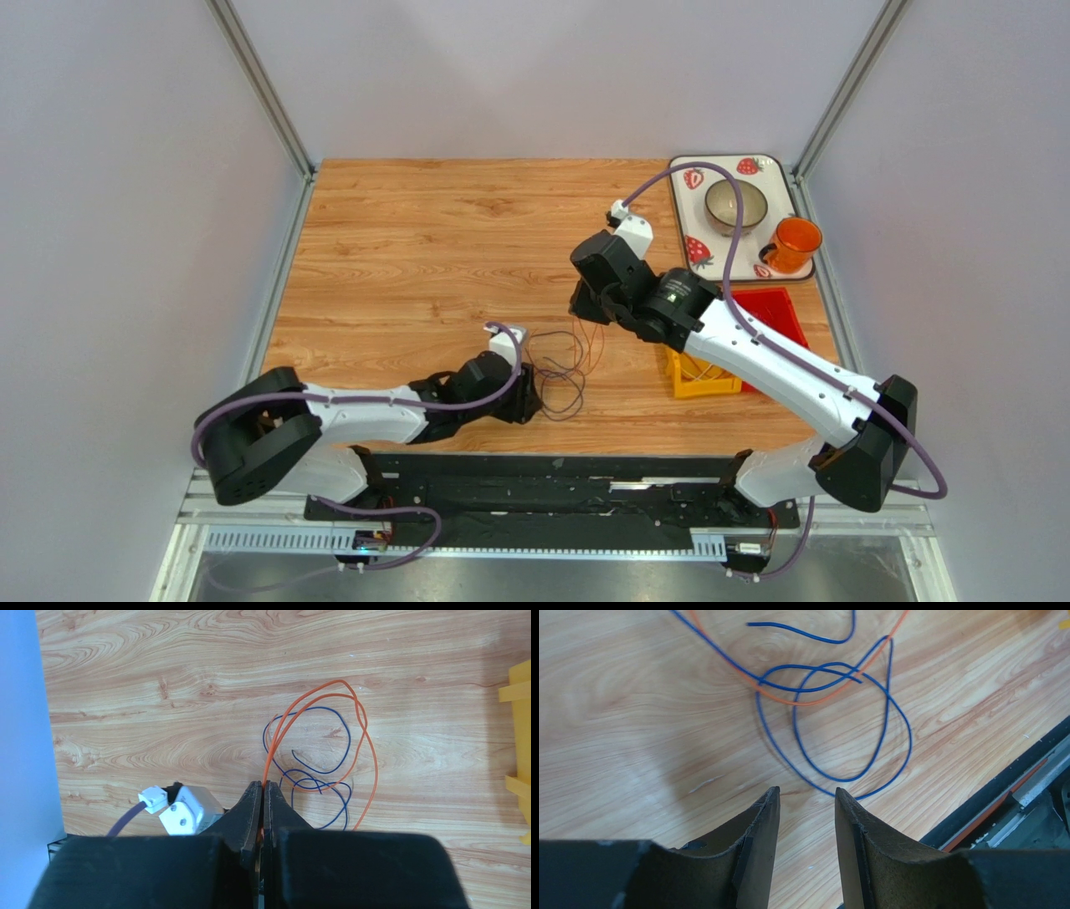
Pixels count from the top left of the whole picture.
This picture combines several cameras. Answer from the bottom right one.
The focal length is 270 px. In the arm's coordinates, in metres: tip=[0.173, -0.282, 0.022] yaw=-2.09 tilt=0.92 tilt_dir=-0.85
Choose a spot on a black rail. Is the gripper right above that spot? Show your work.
Black rail: at (1003, 800)
Going straight down, the gripper lands at: (796, 792)
Offset right in the image ≈ 0.212 m
Offset up in the image ≈ -0.018 m
Image right, in the arm's axes = (cos(yaw), sin(yaw)) = (cos(-2.09), sin(-2.09)) = (-0.496, -0.868)
Image up, in the arm's axes = (-sin(yaw), cos(yaw)) = (0.868, -0.496)
Move = offset right × image right + offset up × image up = 0.212 × (-0.496, -0.868) + (-0.018) × (0.868, -0.496) = (-0.121, -0.175) m
Goal = tip + move = (0.173, -0.282) + (-0.121, -0.175) = (0.052, -0.457) m
Distance to move = √((-0.121)² + (-0.175)²) = 0.213 m
Lined up (within 0.02 m)? 0.213 ≥ 0.02, so no
